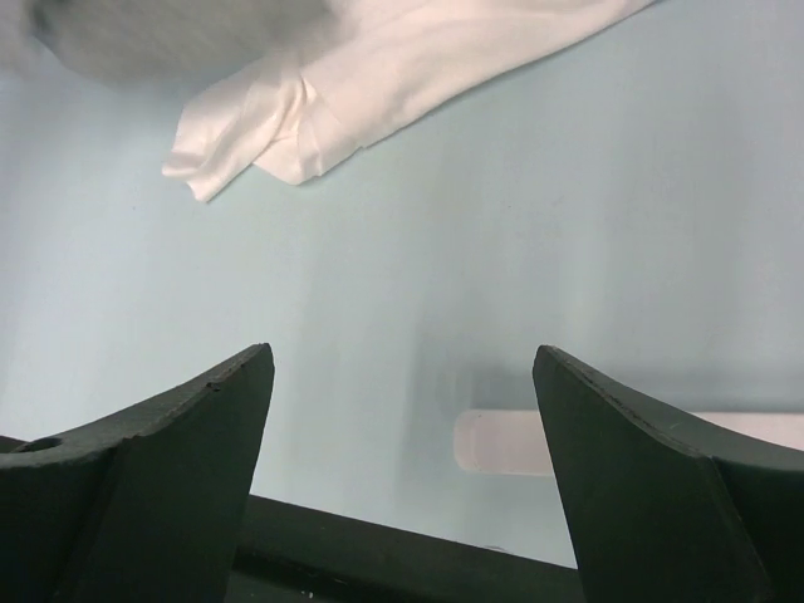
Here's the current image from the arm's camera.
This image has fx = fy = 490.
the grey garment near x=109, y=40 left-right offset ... Left: 24.9 cm
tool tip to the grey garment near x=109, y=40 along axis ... 34.8 cm
